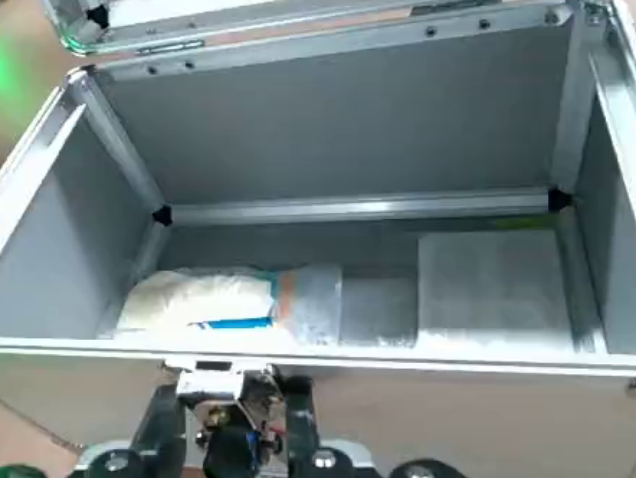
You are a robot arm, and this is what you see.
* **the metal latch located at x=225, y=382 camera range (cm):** 14.3
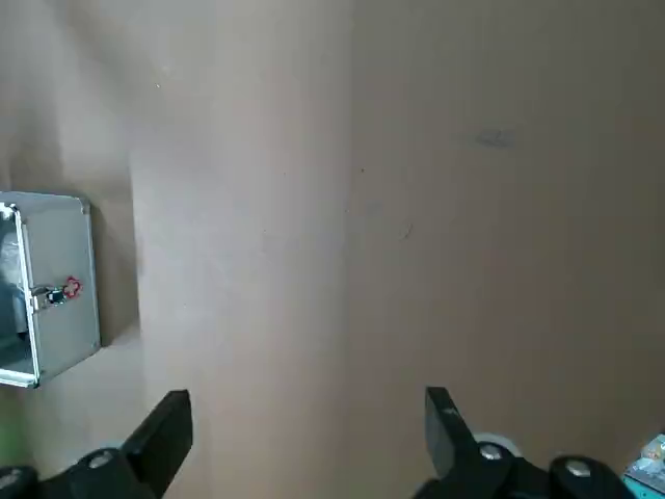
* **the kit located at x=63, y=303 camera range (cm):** 55.8
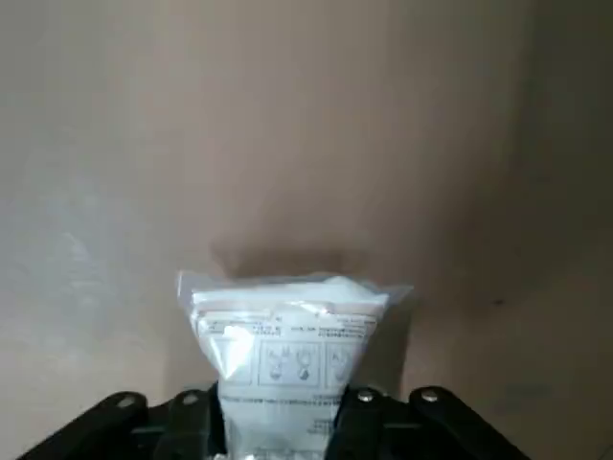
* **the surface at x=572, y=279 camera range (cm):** 15.7
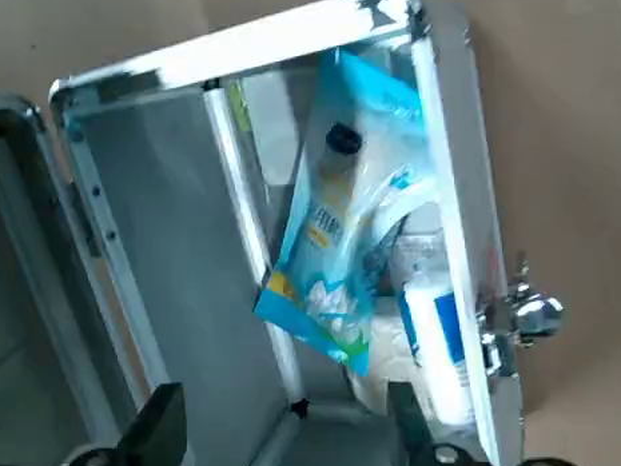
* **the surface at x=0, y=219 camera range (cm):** 23.2
